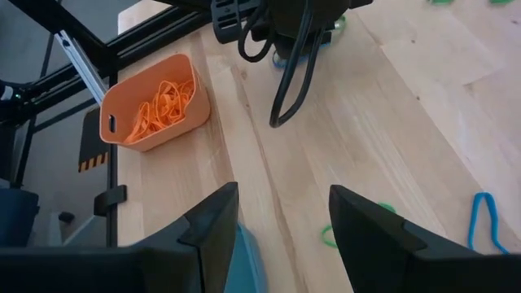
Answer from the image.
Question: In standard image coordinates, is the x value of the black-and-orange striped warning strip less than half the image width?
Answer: yes

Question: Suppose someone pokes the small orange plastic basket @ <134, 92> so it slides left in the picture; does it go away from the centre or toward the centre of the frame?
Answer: away from the centre

